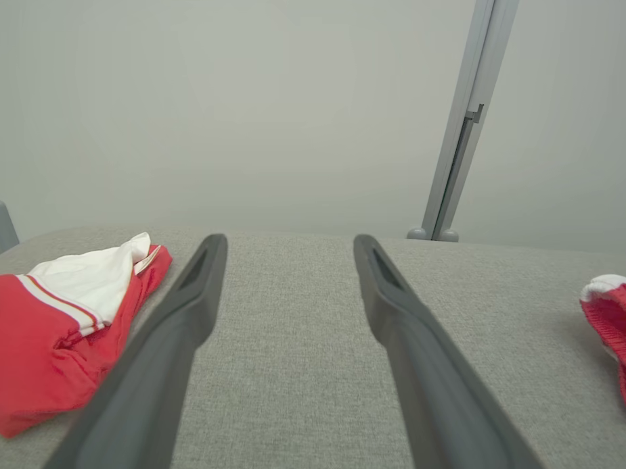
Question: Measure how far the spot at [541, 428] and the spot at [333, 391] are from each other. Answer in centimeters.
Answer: about 13 cm

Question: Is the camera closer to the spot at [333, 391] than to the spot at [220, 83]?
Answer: yes

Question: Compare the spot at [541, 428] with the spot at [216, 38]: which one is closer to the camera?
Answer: the spot at [541, 428]

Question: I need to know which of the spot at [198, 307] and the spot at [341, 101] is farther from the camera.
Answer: the spot at [341, 101]

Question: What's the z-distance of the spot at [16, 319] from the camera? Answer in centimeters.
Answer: about 20 cm

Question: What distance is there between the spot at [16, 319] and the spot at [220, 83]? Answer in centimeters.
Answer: about 50 cm

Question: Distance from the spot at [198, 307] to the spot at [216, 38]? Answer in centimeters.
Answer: about 61 cm

